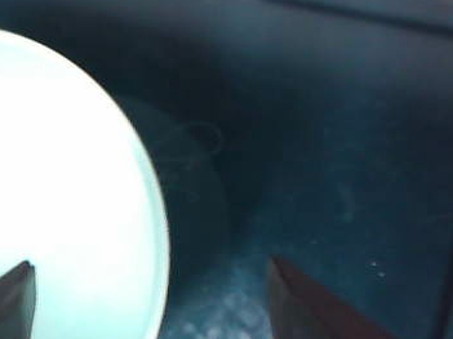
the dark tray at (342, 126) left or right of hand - right
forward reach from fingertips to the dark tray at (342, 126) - 0.069 m
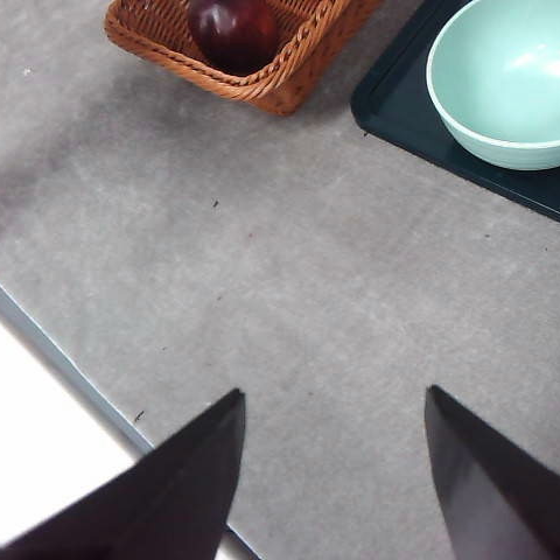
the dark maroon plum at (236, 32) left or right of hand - left
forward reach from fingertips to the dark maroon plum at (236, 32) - 0.327 m
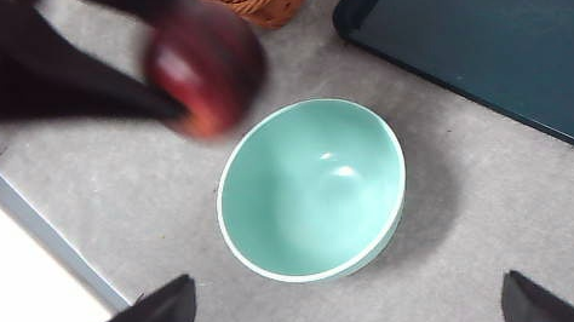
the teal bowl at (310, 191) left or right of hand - left
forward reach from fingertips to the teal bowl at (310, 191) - 0.249 m
